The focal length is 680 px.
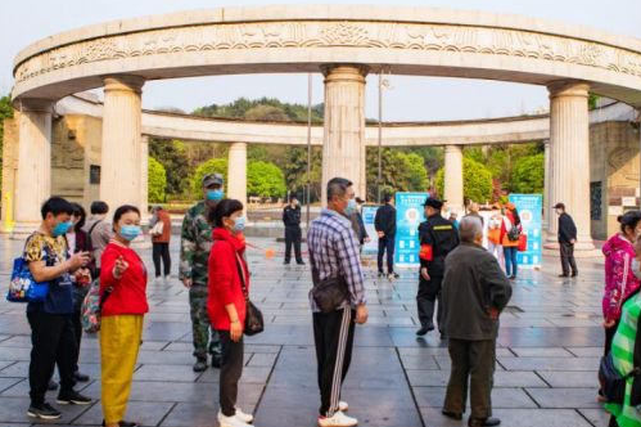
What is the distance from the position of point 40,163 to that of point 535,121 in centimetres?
2156

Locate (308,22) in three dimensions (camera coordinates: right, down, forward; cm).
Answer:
(-27, -452, 1596)

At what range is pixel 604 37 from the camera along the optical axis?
17550 mm

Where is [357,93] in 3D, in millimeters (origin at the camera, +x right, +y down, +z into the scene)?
(901, -2906, 16375)

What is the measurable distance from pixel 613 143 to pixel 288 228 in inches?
596

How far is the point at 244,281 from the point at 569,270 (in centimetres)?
1146

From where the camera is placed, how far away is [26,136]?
73.0 ft

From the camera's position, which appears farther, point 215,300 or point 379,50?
point 379,50

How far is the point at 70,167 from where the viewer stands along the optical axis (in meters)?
25.5

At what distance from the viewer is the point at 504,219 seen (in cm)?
1407

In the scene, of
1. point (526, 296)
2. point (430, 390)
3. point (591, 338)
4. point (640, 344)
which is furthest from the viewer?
point (526, 296)

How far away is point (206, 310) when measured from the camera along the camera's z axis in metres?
6.91

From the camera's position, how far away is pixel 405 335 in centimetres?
861

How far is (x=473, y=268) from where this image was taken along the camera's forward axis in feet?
17.9

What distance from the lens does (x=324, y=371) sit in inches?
205

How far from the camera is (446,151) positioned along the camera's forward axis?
35.6 metres

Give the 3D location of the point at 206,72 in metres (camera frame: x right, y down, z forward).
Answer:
(-2.94, -3.62, 17.44)

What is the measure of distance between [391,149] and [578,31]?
48.4 meters

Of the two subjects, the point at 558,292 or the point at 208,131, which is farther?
the point at 208,131

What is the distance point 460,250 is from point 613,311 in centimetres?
146

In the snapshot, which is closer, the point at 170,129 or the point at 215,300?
the point at 215,300

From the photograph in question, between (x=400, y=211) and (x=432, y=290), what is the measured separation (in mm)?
7490

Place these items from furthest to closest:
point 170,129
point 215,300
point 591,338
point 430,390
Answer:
1. point 170,129
2. point 591,338
3. point 430,390
4. point 215,300
